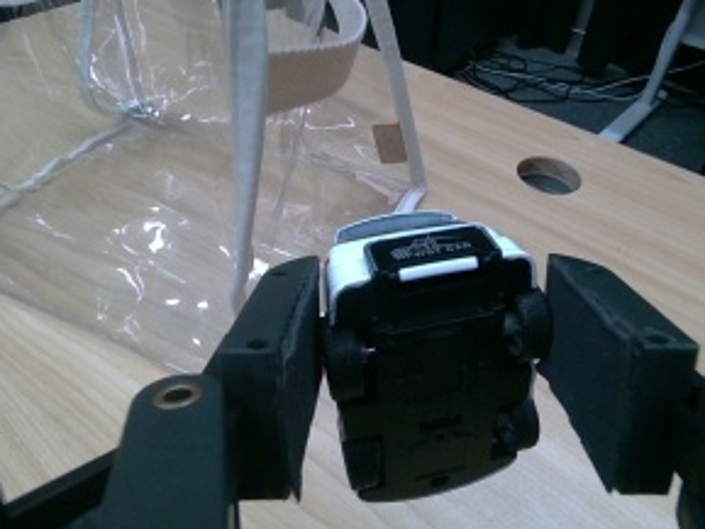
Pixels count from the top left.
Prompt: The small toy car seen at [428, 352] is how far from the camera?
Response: That's 89 mm.

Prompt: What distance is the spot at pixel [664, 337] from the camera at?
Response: I'd say 67 mm.

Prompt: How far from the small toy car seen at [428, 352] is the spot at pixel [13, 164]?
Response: Around 399 mm, point to point.

